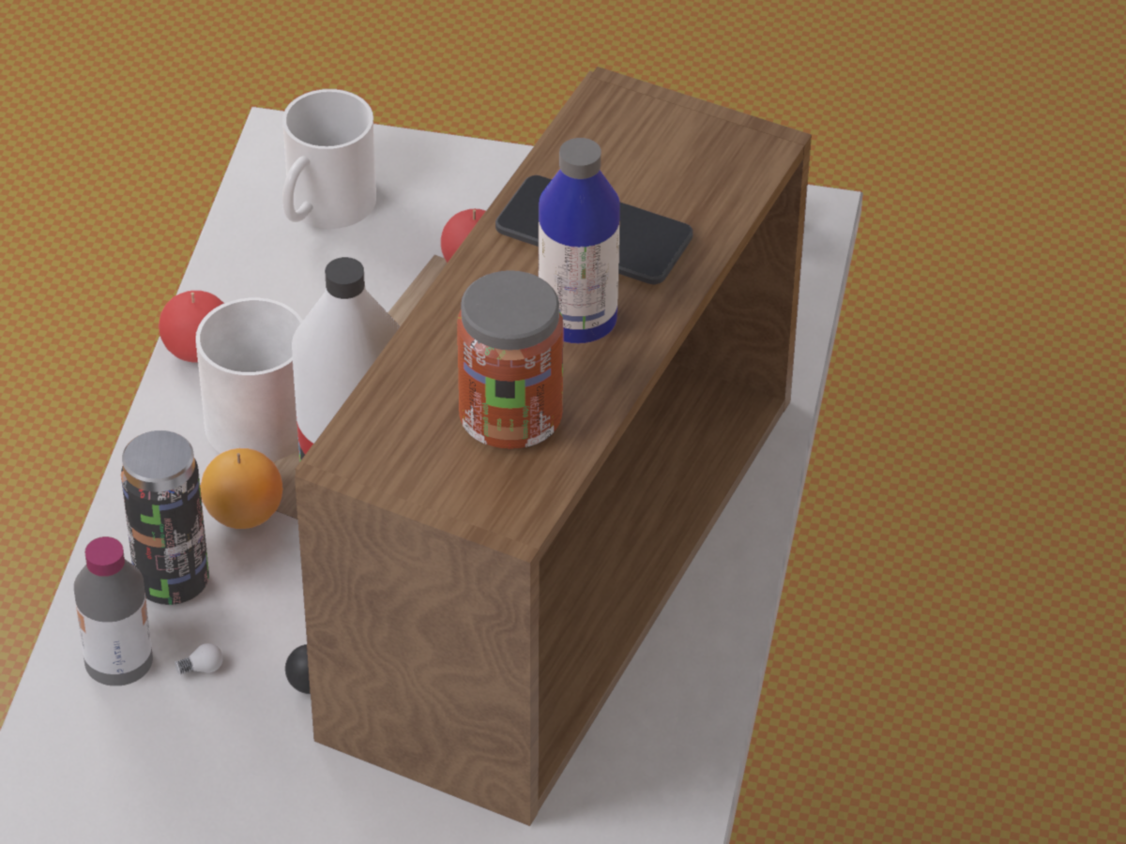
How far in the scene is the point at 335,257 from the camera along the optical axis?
3.08 m

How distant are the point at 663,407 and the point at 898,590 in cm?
76.3

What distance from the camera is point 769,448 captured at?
9.571ft

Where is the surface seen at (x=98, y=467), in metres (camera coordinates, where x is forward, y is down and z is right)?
(3.733, 0.049, -0.504)

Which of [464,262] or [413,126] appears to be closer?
[464,262]

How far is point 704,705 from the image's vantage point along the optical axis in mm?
2722

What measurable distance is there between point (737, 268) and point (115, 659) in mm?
606

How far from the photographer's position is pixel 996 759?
3.46m

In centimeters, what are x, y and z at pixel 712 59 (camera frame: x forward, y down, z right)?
(421.5, -44.5, 18.3)

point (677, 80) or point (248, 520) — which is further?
point (677, 80)

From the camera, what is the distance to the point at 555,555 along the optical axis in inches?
110.68

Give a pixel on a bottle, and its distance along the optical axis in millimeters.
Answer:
(113, 615), 2671 millimeters

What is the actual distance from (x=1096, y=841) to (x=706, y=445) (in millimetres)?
751

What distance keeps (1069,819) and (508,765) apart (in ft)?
3.24

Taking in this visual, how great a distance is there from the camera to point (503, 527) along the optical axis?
8.009ft

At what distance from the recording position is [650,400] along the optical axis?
2.93 m

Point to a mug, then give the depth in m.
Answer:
(328, 159), 3.043 m

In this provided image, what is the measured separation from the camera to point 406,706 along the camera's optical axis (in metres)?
2.60

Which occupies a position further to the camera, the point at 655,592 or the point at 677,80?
the point at 677,80
